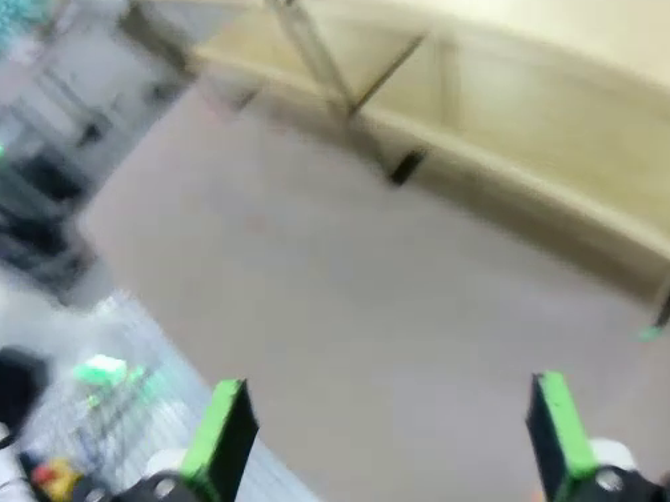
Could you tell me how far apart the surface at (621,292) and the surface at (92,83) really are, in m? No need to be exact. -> Around 2.69 m.
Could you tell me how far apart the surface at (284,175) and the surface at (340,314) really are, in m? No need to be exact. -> Around 0.24 m.
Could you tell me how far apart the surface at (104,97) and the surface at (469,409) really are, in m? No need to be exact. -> Around 2.54 m.
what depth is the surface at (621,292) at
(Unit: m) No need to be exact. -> Around 0.45 m.
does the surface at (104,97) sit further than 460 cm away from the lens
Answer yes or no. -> No.
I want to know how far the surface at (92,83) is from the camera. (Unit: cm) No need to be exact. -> Around 235 cm.
